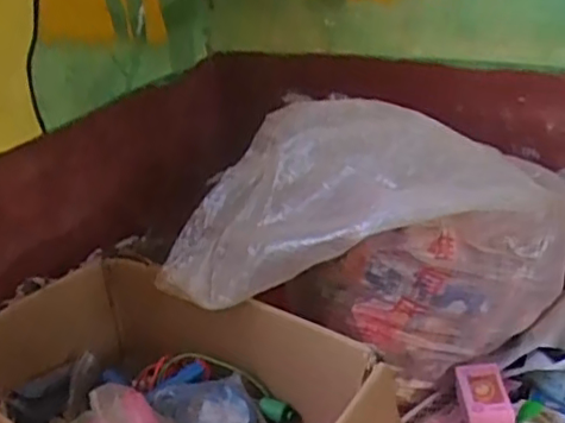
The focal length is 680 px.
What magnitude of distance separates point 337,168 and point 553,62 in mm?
440

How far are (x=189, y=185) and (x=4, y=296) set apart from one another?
51.2 cm

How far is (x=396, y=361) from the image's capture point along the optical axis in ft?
3.450

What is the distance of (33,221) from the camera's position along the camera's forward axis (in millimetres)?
1163

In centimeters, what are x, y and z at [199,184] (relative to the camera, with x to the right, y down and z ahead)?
(-18.8, -6.0, 154.5)

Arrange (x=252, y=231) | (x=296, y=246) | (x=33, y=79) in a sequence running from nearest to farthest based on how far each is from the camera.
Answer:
(x=296, y=246) → (x=252, y=231) → (x=33, y=79)

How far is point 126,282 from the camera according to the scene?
1.159m

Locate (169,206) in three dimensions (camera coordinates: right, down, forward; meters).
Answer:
(-0.243, -0.011, 1.471)

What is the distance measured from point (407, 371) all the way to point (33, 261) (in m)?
0.648

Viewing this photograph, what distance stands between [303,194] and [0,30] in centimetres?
53.0

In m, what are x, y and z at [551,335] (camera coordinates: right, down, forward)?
(0.429, 0.198, 1.078)

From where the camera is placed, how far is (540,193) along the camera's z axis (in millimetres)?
939

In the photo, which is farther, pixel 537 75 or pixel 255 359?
pixel 537 75

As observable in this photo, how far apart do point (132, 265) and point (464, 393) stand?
57.2 cm

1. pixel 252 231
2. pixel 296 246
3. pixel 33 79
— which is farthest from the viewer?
pixel 33 79

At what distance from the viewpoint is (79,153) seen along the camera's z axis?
123.9 cm

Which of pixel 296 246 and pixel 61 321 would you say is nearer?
pixel 296 246

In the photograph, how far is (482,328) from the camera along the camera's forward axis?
3.261 ft

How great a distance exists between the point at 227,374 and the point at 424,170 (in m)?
0.419

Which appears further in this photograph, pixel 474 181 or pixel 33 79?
pixel 33 79

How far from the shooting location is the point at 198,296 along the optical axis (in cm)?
99.1

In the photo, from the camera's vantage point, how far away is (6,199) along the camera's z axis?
1.109 m

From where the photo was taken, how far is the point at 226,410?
3.146 feet
